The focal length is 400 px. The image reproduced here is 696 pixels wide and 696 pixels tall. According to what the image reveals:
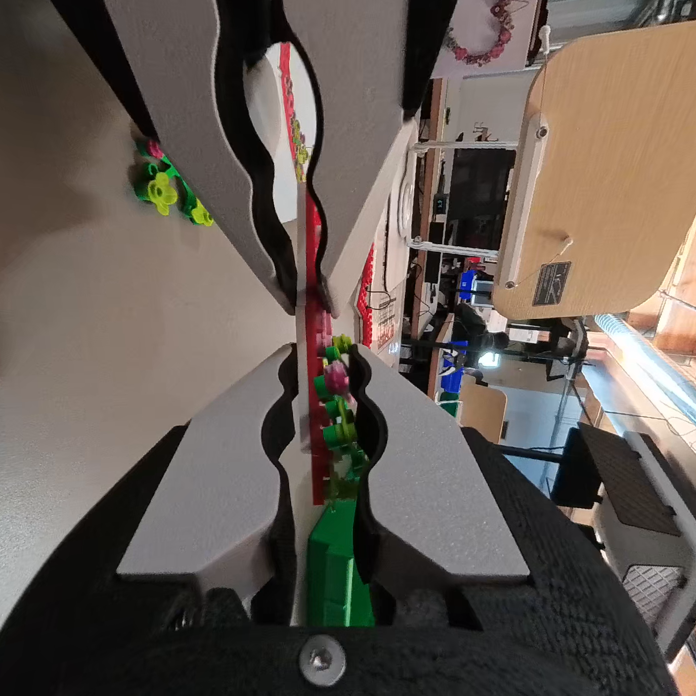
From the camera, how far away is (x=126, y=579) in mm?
58

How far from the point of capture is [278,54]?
239mm

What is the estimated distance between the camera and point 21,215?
11.7 cm

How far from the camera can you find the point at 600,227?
57.1 centimetres

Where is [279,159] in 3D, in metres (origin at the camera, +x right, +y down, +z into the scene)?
(-0.044, -0.114, 0.256)

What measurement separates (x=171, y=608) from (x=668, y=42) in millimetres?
635

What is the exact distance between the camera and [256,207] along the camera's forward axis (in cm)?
11.3

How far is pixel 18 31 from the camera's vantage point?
0.114 meters

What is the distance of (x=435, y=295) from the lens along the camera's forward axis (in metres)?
2.236

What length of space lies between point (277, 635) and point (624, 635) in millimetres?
49

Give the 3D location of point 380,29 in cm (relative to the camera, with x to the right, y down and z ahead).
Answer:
(0.6, -6.1, 8.5)

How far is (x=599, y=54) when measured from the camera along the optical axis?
46.1 centimetres

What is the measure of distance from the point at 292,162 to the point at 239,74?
176 mm

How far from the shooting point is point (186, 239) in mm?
185

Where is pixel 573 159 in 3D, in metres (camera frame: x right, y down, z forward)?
(0.267, -0.221, 0.520)

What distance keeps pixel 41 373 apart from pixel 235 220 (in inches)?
3.22
